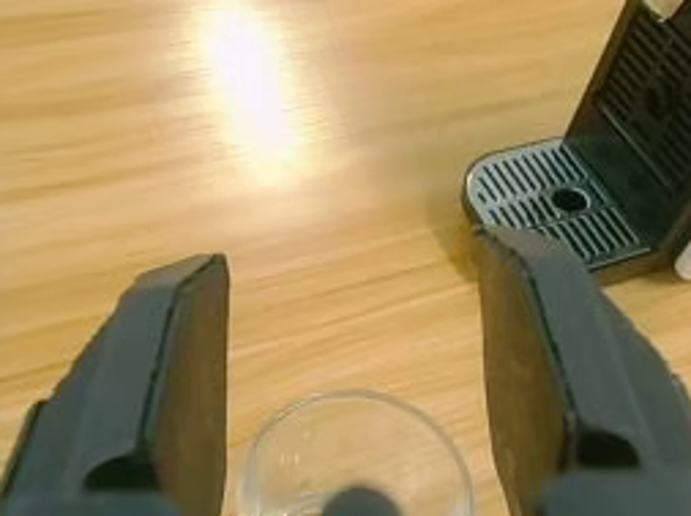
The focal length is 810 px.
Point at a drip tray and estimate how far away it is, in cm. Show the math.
Pixel: (536, 189)
Endpoints: (476, 164), (631, 225)
Size in pixels = √((631 - 476)² + (225 - 164)²) = 167 px
Real size ≈ 8.2 cm
Depth = focal length · real size / size in pixels = 810 · 8.2 / 167 = 39.8 cm
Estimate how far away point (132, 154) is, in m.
0.42
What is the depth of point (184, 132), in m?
0.43
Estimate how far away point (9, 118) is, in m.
0.42
